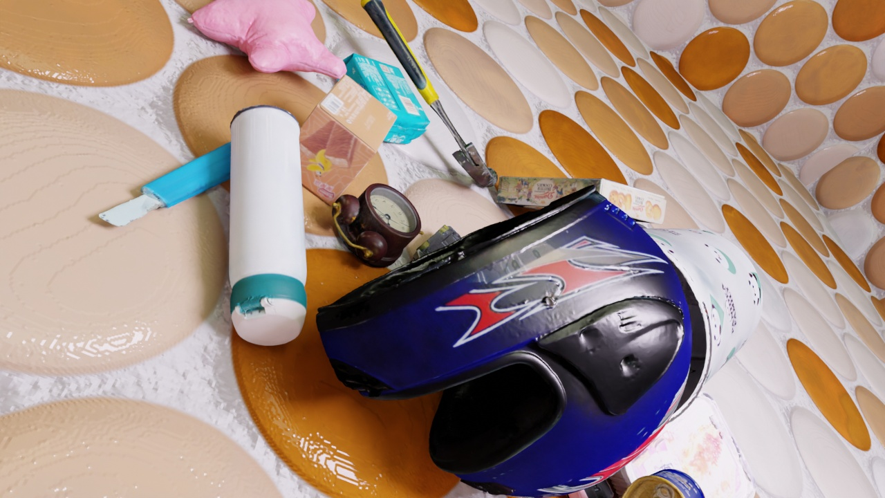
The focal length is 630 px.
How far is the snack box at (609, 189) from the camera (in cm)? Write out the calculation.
Edge pixels: (496, 184), (665, 205)
True size parallel to the image plane: about 25.5 cm
Apparent size = sqrt((665 - 496)^2 + (205 - 184)^2) = 170 px
Distance from the camera = focal length * true size / apparent size = 630 * 25.5 / 170 = 94.5 cm
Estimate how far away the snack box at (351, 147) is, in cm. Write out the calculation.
Edge pixels: (377, 99), (304, 187)
True size parallel to the image plane: about 12.7 cm
Apparent size = sqrt((377 - 304)^2 + (187 - 99)^2) = 114 px
Distance from the camera = focal length * true size / apparent size = 630 * 12.7 / 114 = 70.2 cm
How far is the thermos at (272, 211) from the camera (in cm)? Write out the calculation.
Edge pixels: (268, 105), (266, 346)
True size parallel to the image plane: about 21.7 cm
Apparent size = sqrt((268 - 266)^2 + (346 - 105)^2) = 241 px
Distance from the camera = focal length * true size / apparent size = 630 * 21.7 / 241 = 56.7 cm
